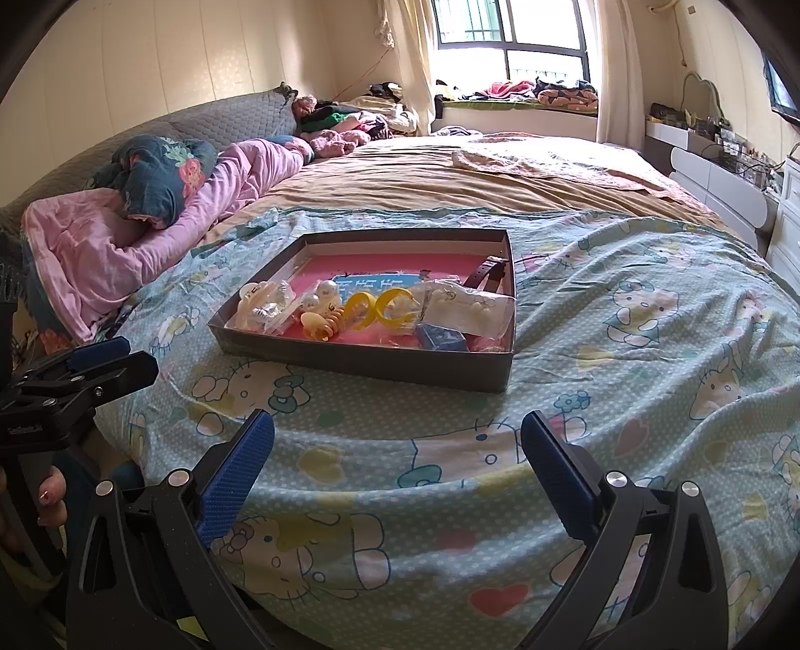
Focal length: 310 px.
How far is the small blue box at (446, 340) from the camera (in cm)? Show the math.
Physical size ≈ 4.4 cm
Opposite edges: (416, 333), (467, 346)
Size in the image = √((467 − 416)² + (346 − 333)²) = 53 px
Distance from the camera = focal length × physical size ÷ size in the image = 310 × 4.4 ÷ 53 = 25.7 cm
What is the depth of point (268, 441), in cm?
10.4
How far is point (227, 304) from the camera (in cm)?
31.9
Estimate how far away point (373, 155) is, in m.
1.21
